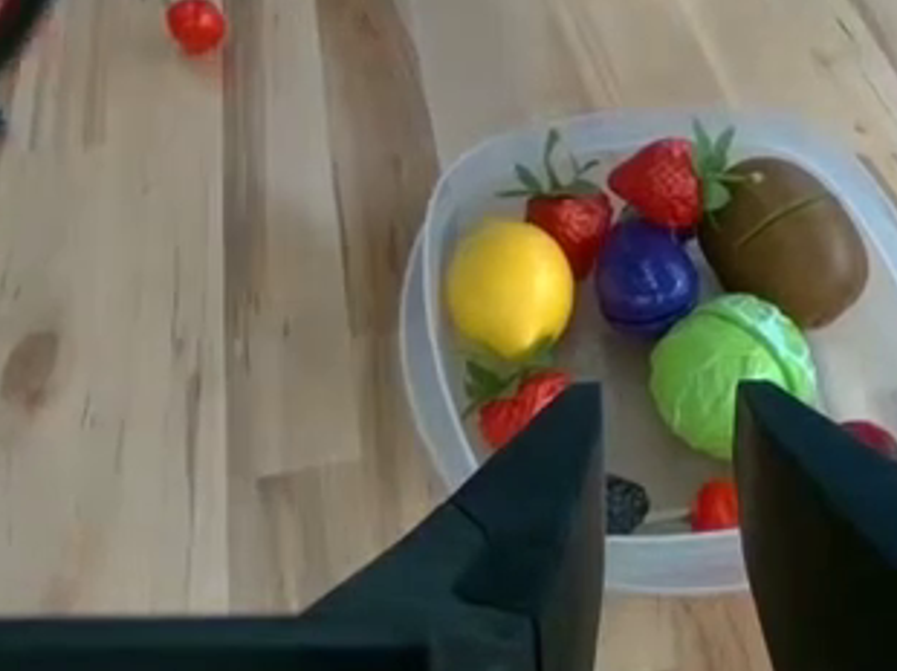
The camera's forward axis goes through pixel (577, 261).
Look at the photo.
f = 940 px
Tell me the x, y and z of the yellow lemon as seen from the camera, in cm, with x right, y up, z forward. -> (-2.7, -0.1, 31.1)
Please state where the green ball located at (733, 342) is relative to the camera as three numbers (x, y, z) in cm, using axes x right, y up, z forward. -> (4.5, -2.5, 29.5)
